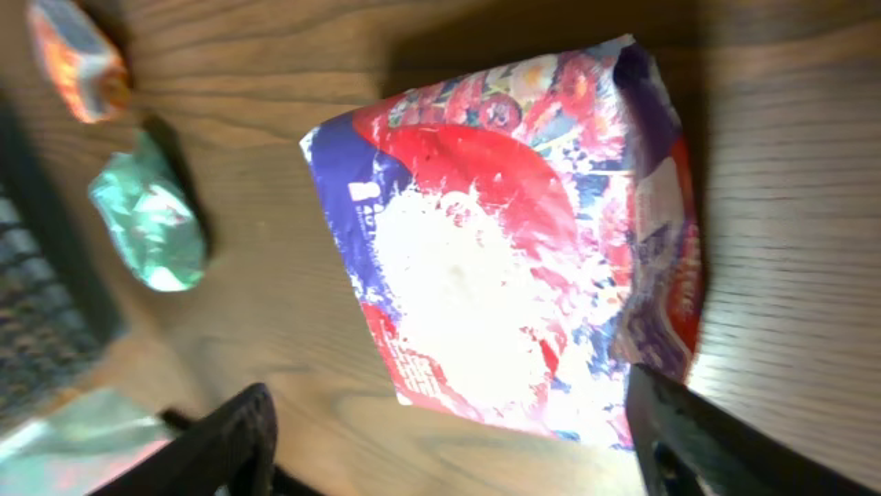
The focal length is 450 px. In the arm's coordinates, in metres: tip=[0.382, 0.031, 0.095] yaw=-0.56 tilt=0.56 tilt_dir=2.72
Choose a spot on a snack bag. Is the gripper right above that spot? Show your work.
Snack bag: pixel (523, 234)
Going straight down, the gripper lands at: (528, 293)
Offset right in the picture ≈ -0.004 m
Offset up in the picture ≈ 0.019 m
Picture right, in the arm's axes = (cos(yaw), sin(yaw)) = (cos(-0.56), sin(-0.56)) = (0.847, -0.531)
Picture up, in the arm's axes = (-sin(yaw), cos(yaw)) = (0.531, 0.847)
Move = offset right * picture right + offset up * picture up = -0.004 * (0.847, -0.531) + 0.019 * (0.531, 0.847) = (0.007, 0.018) m
Goal = tip + move = (0.382, 0.031) + (0.007, 0.018) = (0.389, 0.049) m
Distance to move = sqrt(0.007^2 + 0.018^2) = 0.019 m
Lined up (within 0.02 m)? 0.019 < 0.02, so yes
